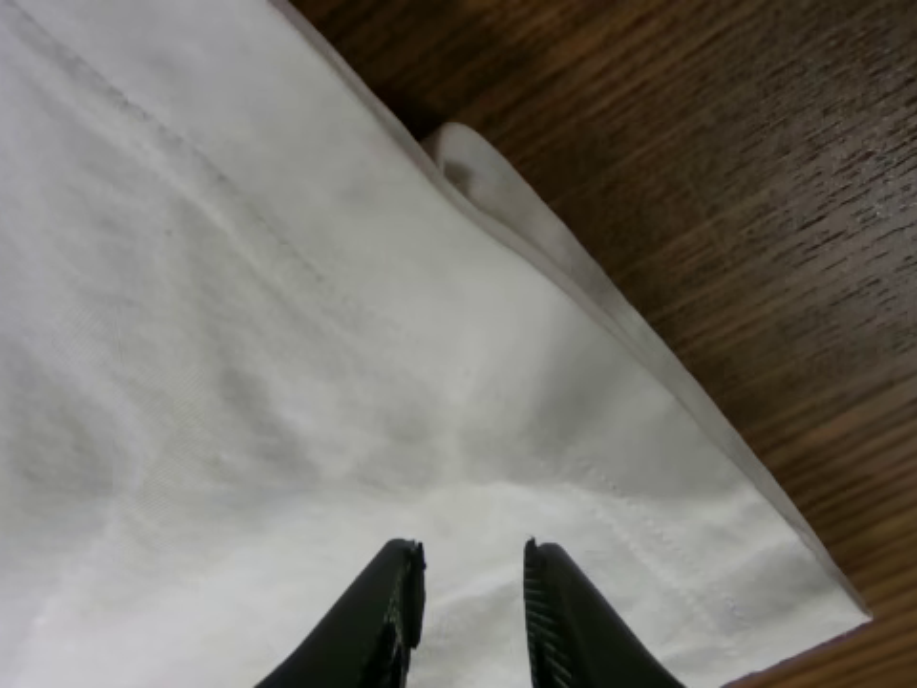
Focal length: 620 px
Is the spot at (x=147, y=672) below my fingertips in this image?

yes

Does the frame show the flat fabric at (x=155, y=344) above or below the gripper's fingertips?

above

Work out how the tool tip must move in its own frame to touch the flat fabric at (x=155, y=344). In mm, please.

left by 53 millimeters, then up by 28 millimeters, then forward by 22 millimeters

